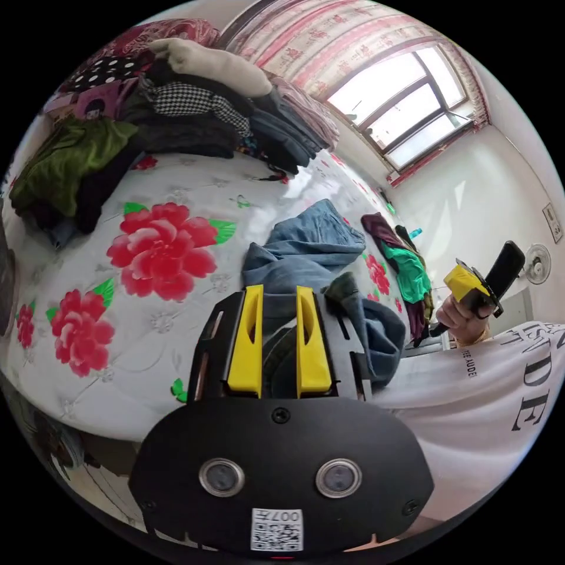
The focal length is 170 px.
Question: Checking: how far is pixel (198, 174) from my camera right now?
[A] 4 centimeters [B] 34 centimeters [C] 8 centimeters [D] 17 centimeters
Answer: B

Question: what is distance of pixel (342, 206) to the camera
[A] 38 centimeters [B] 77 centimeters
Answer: B

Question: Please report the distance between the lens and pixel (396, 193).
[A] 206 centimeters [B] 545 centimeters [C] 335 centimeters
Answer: A

